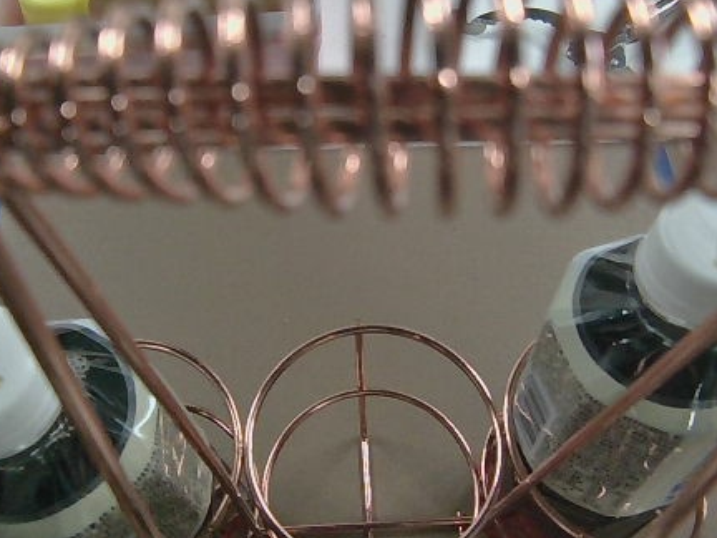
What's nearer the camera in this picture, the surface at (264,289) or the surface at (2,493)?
The surface at (2,493).
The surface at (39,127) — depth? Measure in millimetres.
Roughly 61 mm.
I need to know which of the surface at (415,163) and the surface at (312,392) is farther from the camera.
The surface at (415,163).
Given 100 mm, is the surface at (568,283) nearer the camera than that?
No.
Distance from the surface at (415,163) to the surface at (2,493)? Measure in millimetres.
Roughly 332 mm.
